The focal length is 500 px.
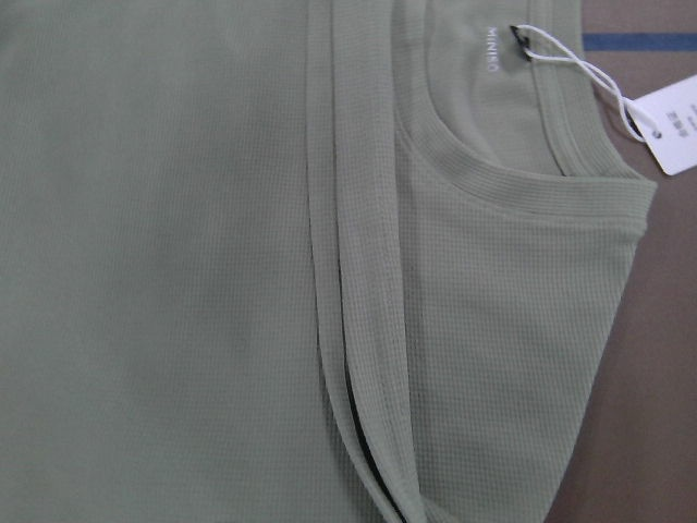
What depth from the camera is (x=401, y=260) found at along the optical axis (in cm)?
23.8

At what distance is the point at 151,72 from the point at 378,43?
0.406 ft

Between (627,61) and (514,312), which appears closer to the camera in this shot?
(514,312)

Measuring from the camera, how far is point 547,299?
22.6 cm

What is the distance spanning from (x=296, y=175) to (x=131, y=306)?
0.104m

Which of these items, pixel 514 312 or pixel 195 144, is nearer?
pixel 514 312

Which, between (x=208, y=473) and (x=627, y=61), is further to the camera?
(x=627, y=61)

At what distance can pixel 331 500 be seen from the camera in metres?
0.216

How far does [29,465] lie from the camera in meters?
0.235

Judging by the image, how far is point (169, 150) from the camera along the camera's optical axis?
266mm

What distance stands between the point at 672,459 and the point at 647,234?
0.313 feet

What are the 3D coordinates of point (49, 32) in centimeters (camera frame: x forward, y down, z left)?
(28.5, -12.9, 17.1)

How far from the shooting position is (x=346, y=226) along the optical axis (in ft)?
0.795

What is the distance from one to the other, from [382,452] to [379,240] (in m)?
0.095

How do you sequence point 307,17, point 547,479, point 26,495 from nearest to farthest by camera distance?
point 547,479
point 26,495
point 307,17

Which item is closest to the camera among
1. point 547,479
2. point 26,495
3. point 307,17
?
point 547,479

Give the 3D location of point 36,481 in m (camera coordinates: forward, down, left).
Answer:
(0.233, 0.103, 0.146)

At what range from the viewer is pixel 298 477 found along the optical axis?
220mm

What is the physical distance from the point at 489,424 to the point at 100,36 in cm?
28.7

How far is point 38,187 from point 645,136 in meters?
0.309

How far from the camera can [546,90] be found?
0.246 m

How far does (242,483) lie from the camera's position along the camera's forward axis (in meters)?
0.222

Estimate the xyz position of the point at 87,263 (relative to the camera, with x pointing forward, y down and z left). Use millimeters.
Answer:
(257, 2, 134)
